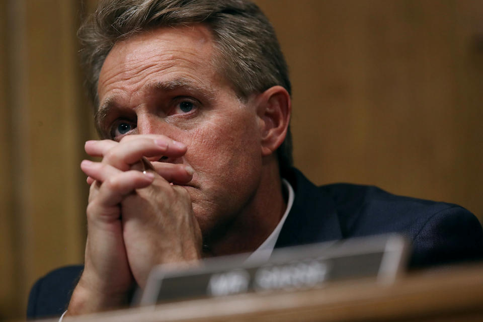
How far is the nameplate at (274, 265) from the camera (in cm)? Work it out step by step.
Edge pixels: (146, 282), (408, 255)
True size ≈ 16.9 cm
Size in pixels = √((408 - 146)² + (282 - 255)²) = 263 px
Focal length ≈ 3540 px
Distance from the camera = focal length × true size / size in pixels = 3540 × 16.9 / 263 = 227.5 cm
